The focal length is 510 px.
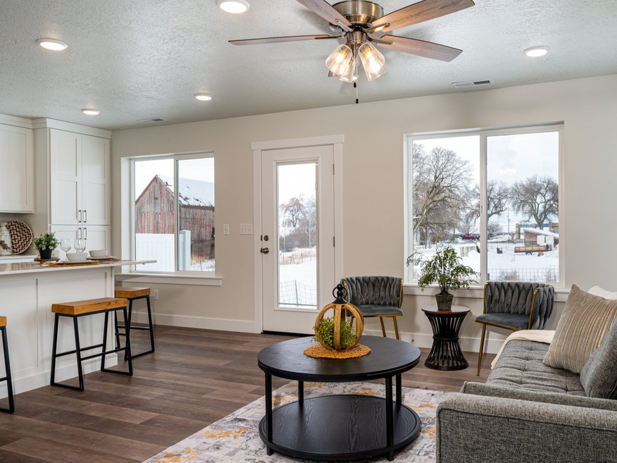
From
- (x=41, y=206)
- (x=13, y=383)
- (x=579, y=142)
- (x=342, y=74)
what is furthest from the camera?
(x=41, y=206)

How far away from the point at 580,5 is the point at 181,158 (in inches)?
185

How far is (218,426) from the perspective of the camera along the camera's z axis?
303 cm

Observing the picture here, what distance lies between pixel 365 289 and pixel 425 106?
6.20 feet

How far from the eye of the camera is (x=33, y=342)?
3884mm

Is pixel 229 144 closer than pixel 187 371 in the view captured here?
No

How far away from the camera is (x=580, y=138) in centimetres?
449

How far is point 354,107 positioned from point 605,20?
8.44 ft

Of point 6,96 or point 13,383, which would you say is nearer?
point 13,383

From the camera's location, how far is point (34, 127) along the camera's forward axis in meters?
5.97

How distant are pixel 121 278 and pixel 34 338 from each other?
280 centimetres

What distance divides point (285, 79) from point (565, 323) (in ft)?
9.58

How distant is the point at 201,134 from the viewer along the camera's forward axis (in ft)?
20.2

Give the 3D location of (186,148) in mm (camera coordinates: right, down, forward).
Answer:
(-1492, -1015, 6265)

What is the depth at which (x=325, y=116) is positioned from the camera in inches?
217

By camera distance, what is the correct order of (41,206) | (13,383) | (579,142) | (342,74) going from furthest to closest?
(41,206), (579,142), (13,383), (342,74)

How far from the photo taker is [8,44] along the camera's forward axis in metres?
3.50

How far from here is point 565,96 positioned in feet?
14.9

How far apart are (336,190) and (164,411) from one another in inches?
115

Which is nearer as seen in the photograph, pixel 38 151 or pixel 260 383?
pixel 260 383

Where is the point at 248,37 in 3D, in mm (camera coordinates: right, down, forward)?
(-396, -1287, 3413)

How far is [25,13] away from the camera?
3005 mm

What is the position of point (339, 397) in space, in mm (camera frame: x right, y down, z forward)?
(199, 1060, 3290)
